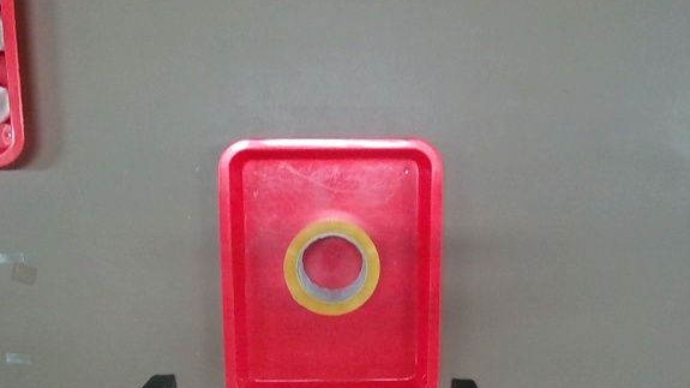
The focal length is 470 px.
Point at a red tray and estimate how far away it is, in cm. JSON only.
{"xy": [330, 321], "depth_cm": 59.5}
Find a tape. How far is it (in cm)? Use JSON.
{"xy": [319, 299], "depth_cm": 54.1}
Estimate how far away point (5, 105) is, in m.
0.535
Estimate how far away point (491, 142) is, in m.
0.575
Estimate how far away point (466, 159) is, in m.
0.576
